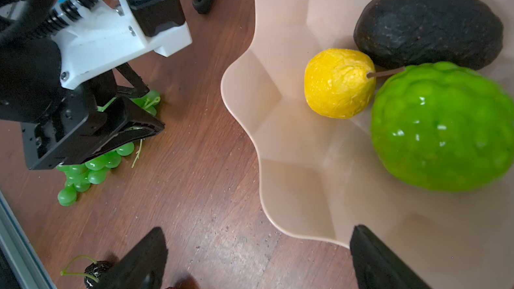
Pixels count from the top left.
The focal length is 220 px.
<question>Would a person facing the camera see the blackish avocado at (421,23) to the left of the yellow lemon?</question>
<answer>yes</answer>
<question>With zero at the image's left edge, would a horizontal ruler reading at the yellow lemon exceed one at the blackish avocado?</question>
<answer>no</answer>
<question>If this image is rotated 90 degrees clockwise, would the bumpy green ball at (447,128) end up above or below the gripper?</question>
<answer>below</answer>
<question>To set a sponge in the opposite half of the image from the bumpy green ball, should the robot put it in the right or left half?</question>
<answer>left</answer>
